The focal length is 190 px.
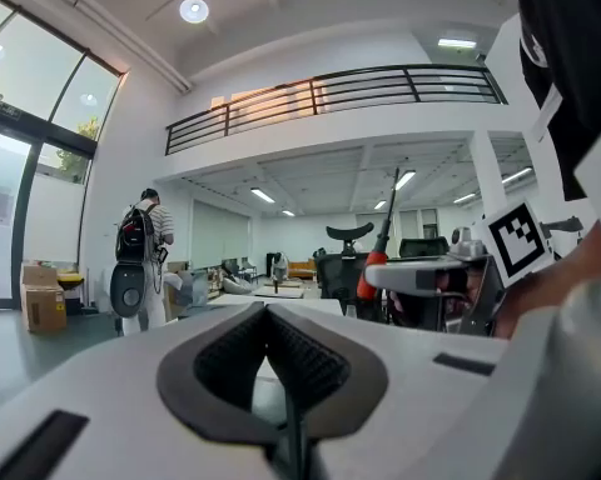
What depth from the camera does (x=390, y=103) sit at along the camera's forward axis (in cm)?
228.8

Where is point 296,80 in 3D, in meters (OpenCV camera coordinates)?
(0.030, -2.752, 2.617)

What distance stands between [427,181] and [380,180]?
142.8 cm

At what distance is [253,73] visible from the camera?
277.2 centimetres

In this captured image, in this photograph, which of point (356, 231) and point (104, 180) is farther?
point (104, 180)

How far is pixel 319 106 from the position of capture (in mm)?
2471

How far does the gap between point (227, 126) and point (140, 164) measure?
1.815 metres

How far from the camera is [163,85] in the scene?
8.545 feet

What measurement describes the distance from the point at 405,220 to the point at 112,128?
8.727m

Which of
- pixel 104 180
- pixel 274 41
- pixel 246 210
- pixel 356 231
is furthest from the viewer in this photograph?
pixel 246 210

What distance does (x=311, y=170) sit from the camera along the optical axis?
3.677 meters

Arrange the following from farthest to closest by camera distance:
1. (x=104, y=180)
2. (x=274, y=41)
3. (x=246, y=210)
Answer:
(x=246, y=210) → (x=274, y=41) → (x=104, y=180)

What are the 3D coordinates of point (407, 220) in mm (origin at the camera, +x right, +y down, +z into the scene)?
(4042, -640, 6844)

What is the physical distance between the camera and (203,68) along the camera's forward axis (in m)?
2.729

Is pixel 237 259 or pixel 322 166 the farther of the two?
pixel 237 259

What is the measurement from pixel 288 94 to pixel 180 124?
7.774ft

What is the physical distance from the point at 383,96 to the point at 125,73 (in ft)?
15.415

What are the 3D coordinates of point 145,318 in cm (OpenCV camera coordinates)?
(-137.6, 78.3, 135.4)

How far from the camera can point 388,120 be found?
2.076 meters

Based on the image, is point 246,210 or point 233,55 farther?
point 246,210

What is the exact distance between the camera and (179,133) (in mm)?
2984

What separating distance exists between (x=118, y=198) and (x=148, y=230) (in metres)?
2.057

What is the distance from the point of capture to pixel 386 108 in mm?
2068
